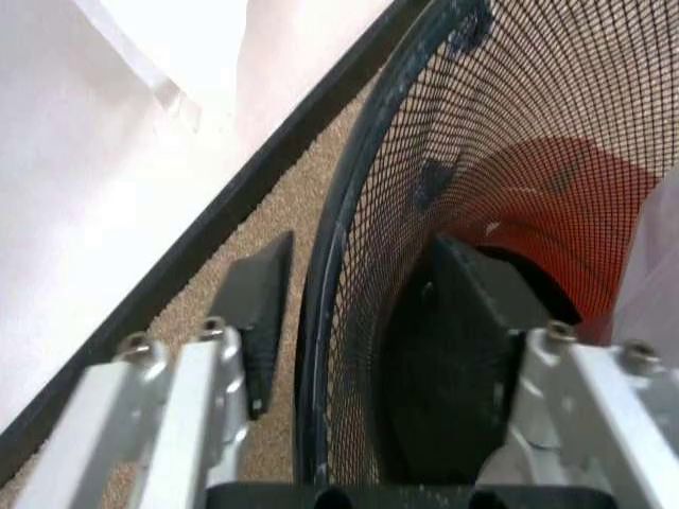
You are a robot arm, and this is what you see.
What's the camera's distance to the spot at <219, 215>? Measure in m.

It's 0.351 m away.

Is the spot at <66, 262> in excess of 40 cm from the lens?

no

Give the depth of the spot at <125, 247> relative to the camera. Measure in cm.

Roughly 29.8 cm from the viewpoint.

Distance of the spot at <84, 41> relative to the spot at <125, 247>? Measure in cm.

Around 14.3 cm, point to point.

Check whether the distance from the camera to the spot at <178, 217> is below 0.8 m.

yes

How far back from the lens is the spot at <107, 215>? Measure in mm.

266 mm, roughly.

